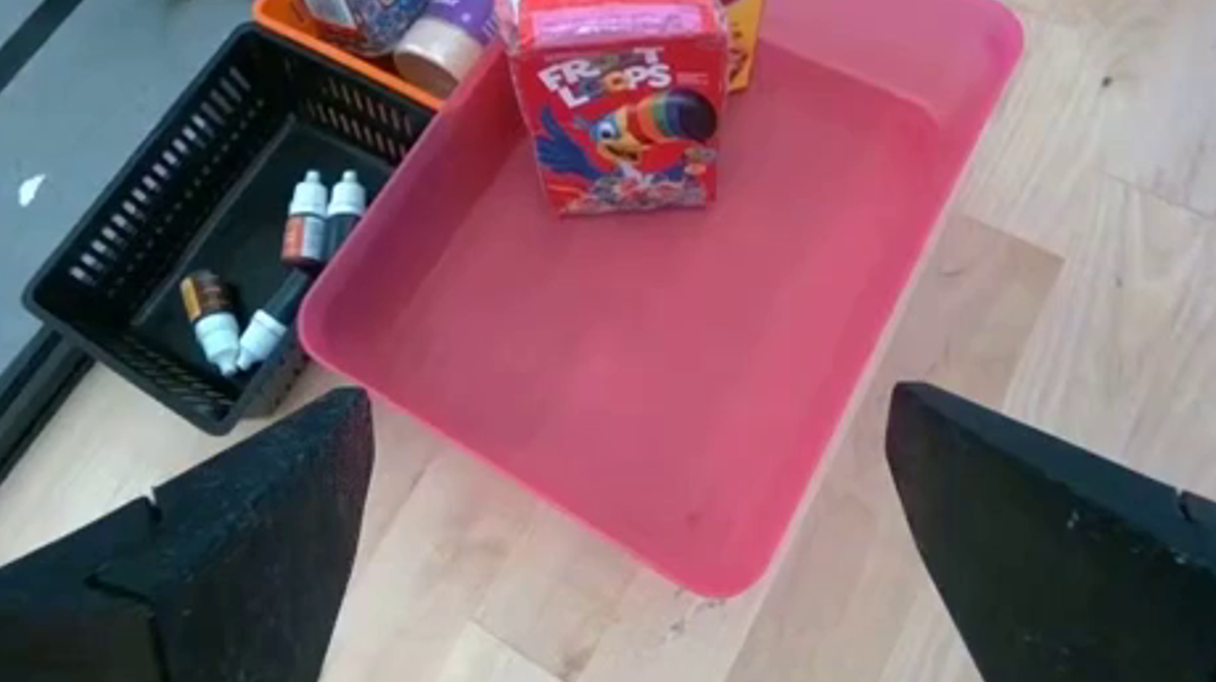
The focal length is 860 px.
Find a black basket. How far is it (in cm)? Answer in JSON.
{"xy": [181, 244], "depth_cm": 39.5}
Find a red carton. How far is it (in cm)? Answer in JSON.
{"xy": [614, 72], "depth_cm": 28.5}
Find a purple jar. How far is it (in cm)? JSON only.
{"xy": [458, 6], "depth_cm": 37.7}
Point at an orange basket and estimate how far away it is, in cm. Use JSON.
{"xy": [392, 75], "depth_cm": 35.9}
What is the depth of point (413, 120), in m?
0.363
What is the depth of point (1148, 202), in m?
0.363
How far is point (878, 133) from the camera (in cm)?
38.7
